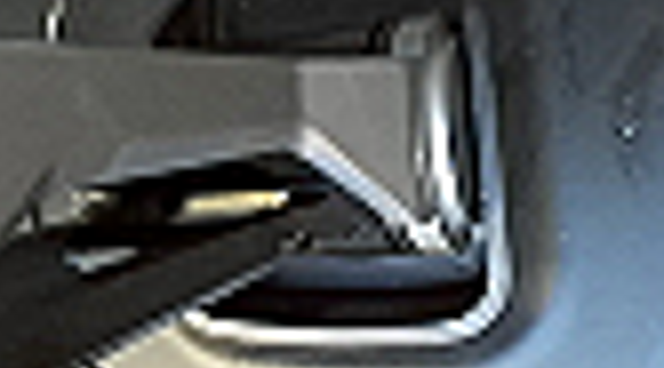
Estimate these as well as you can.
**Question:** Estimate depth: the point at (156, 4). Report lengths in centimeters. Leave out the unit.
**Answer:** 47.8

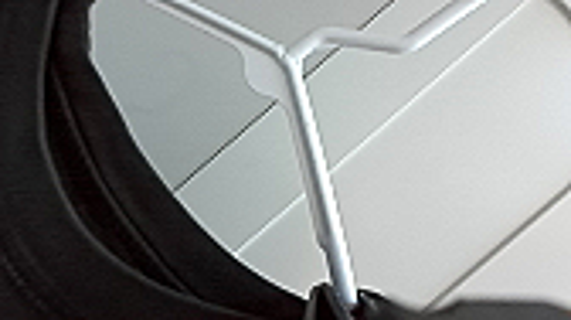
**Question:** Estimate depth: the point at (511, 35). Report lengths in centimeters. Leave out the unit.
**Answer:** 37.8

